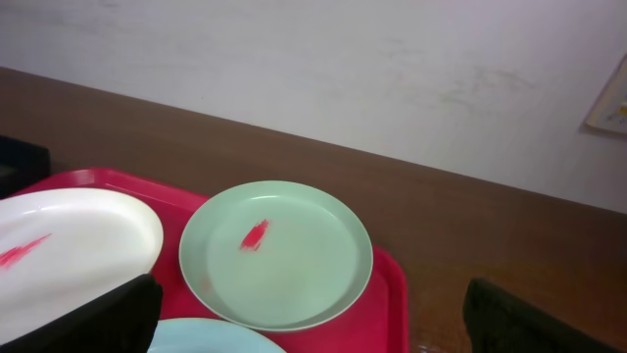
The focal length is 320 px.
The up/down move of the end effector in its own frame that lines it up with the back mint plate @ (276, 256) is 140 mm down.
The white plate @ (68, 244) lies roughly 313 mm from the fingertips.
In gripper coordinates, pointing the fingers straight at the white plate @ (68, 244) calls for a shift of 234 mm to the left and 115 mm down.
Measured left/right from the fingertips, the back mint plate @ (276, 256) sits 36 mm to the left.
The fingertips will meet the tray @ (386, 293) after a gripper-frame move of 74 mm to the right, 166 mm down and 166 mm forward.
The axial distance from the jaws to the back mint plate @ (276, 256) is 190 mm.
